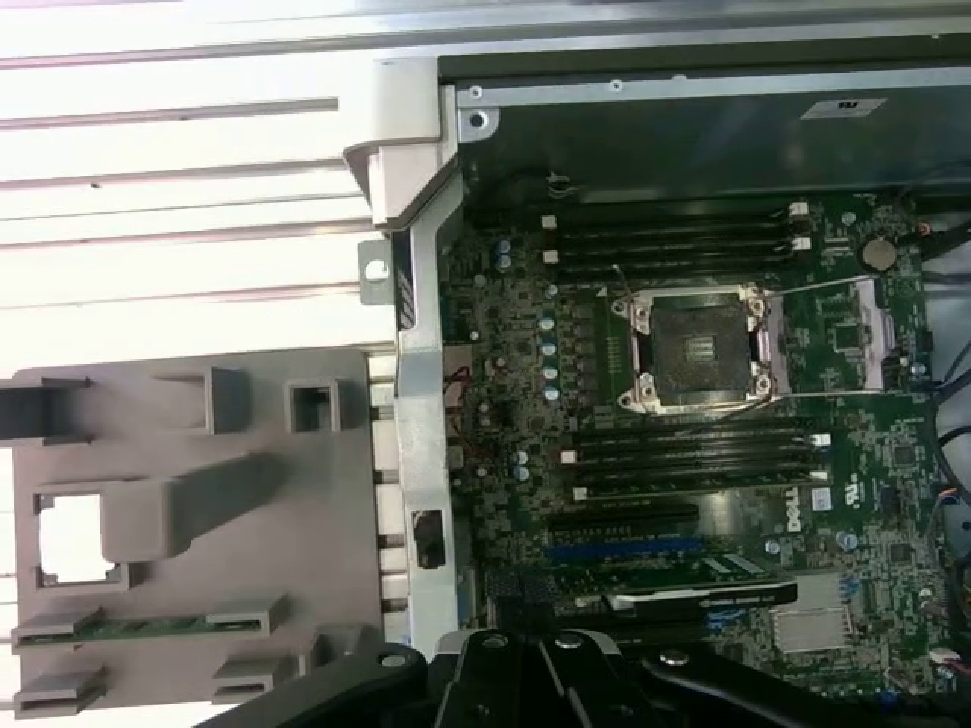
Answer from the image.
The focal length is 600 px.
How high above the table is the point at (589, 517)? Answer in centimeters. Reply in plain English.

Relative to the table, the height of the point at (589, 517) is 1.5 cm.

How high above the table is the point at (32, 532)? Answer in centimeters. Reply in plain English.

Relative to the table, the height of the point at (32, 532) is 0.0 cm.

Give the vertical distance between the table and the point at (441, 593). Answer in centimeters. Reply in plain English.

The point at (441, 593) is 16.4 cm above the table.

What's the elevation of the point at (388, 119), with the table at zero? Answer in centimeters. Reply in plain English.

Measured up from the table, the point at (388, 119) is at 16.7 cm.

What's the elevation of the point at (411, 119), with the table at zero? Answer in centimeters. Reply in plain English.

Relative to the table, the height of the point at (411, 119) is 16.7 cm.

